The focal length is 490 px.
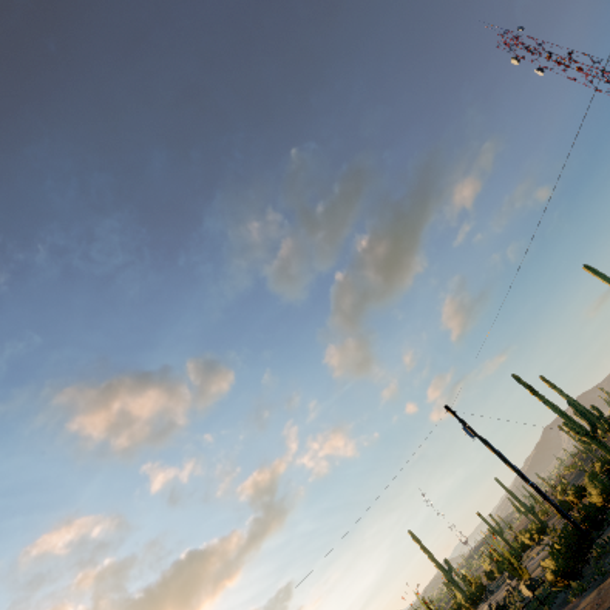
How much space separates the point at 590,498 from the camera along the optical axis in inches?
1148

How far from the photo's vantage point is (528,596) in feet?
92.7

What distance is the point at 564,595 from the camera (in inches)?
809

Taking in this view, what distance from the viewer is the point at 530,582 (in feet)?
87.8

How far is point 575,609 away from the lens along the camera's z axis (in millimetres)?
16944
